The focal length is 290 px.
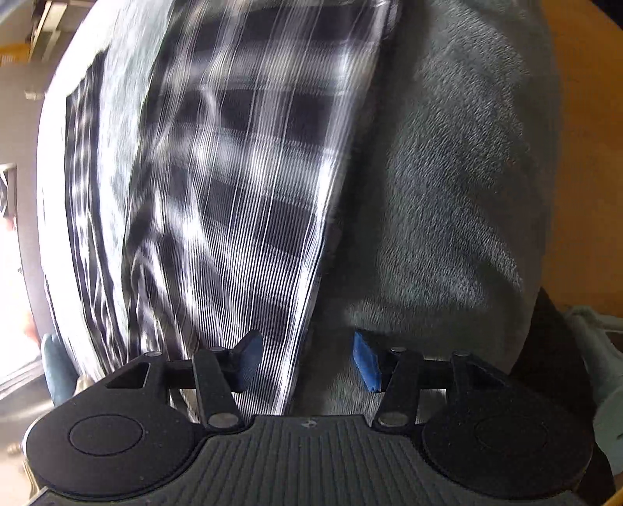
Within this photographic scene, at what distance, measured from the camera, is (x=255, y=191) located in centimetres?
15.1

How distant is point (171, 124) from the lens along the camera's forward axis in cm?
18.5

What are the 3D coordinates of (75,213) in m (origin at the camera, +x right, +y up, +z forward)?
(-0.446, 0.104, 0.398)

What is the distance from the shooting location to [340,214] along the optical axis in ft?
0.420

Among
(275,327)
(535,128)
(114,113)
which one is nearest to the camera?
(535,128)

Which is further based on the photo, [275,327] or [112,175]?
[112,175]

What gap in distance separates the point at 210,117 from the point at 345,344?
0.160 metres

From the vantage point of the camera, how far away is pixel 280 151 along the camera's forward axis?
0.449 feet

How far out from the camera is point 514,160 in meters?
0.086

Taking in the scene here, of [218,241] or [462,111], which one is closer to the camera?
[462,111]

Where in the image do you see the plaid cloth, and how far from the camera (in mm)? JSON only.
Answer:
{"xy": [233, 194], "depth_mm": 161}

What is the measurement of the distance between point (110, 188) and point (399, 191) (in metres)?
0.332

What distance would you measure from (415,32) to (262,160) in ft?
0.330

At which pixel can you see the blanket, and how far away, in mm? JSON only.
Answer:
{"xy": [447, 175], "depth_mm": 101}

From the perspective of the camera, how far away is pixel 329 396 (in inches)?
6.27

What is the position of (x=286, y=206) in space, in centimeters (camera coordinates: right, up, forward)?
(-1.4, 3.1, 14.2)

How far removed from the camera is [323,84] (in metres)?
0.115

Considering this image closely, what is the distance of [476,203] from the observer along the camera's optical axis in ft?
0.322

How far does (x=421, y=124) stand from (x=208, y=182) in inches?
5.21
